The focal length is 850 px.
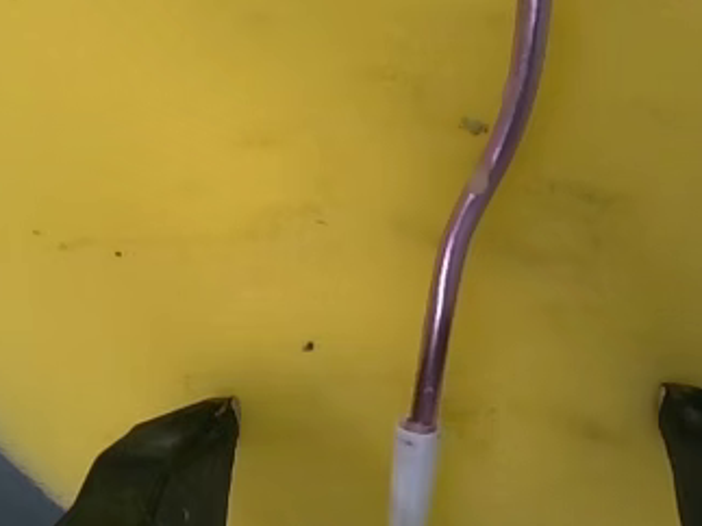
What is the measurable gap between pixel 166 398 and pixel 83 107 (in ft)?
0.113

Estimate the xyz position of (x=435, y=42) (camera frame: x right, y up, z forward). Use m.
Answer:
(0.009, 0.022, 0.088)

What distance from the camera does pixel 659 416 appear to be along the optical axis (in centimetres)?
9.7

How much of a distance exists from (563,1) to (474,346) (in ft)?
0.123

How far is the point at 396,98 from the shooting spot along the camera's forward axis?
91mm

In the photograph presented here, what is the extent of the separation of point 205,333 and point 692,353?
0.184ft

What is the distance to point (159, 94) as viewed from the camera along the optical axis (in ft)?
0.310

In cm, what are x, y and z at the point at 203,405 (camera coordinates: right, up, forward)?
(-1.7, -1.6, 9.7)

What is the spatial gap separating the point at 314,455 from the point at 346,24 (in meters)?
0.049

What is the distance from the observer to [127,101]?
0.310ft

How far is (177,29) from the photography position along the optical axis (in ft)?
0.303

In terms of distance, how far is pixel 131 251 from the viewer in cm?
9.9

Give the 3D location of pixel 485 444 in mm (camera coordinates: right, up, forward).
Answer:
(16, -21, 98)

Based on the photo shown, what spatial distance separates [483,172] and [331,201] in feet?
0.056

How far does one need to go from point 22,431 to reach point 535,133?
2.76 inches

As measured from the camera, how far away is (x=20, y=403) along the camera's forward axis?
0.342 ft

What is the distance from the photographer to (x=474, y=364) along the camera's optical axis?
96mm

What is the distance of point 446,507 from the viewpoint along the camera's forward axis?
0.100 meters
